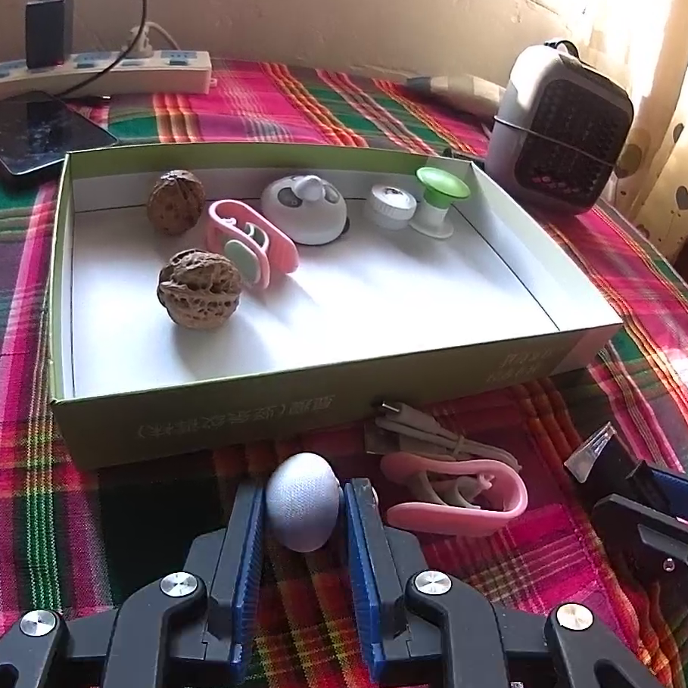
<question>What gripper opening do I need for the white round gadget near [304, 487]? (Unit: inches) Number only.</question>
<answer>0.7</answer>
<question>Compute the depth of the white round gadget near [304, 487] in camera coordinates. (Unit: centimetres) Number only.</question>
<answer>11.3</answer>
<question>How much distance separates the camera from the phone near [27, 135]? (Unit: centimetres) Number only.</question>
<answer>23.6</answer>
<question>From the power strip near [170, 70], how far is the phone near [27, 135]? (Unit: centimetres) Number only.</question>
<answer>14.8</answer>
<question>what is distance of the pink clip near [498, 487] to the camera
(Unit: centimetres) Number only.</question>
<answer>14.2</answer>
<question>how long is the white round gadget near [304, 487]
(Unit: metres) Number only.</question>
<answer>0.026</answer>
